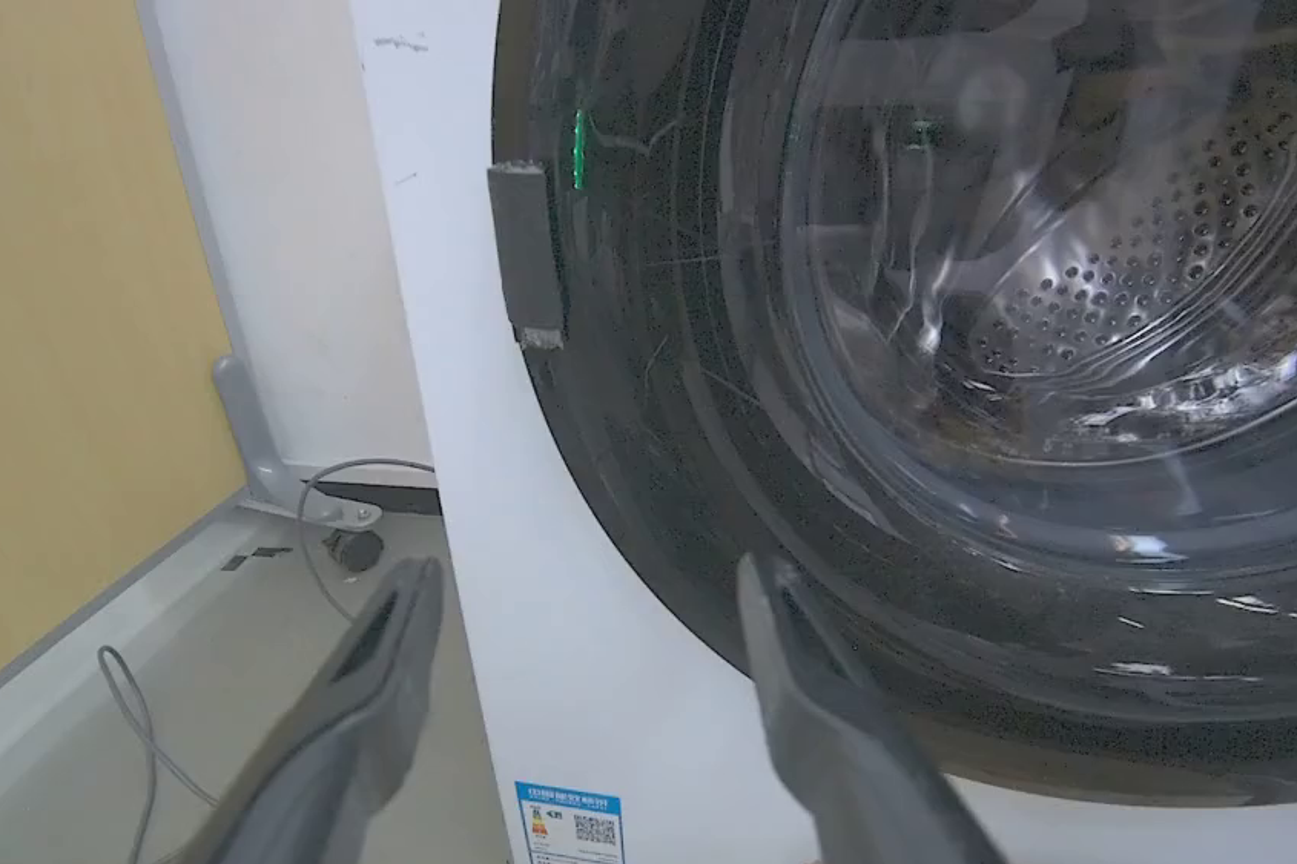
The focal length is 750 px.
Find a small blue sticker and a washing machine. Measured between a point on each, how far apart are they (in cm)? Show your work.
Small blue sticker: at (574, 826), depth ≈ 48.8 cm
Washing machine: at (1046, 309), depth ≈ 30.2 cm
Offset in the image plane ≈ 34.5 cm
Depth offset = 48.8 − 30.2 = 18.6 cm
Distance = √(offset in the image plane² + depth offset²) = √(34.5² + 18.6²) = 39.2 cm
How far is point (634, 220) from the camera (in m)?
0.254
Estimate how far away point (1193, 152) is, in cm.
26.5
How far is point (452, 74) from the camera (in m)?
0.261
